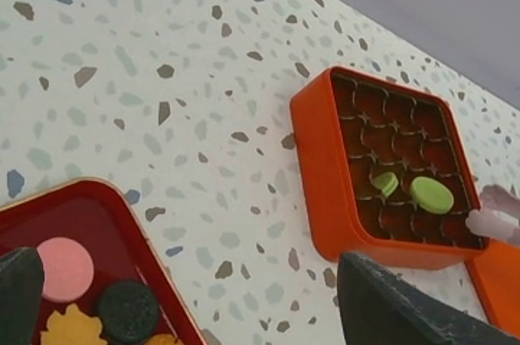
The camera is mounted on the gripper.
In the camera's view, which direction should the gripper travel to reach the yellow flower-shaped cookie, right or left?
Answer:
Left.
Would someone who claims the orange box seen at [362, 127] lies right of the image centre be mistaken?
Answer:
No.
Which half of the picture would contain the yellow flower-shaped cookie, right or left, after a flip that keeps the top and bottom edges where they are?
Answer:
Right.
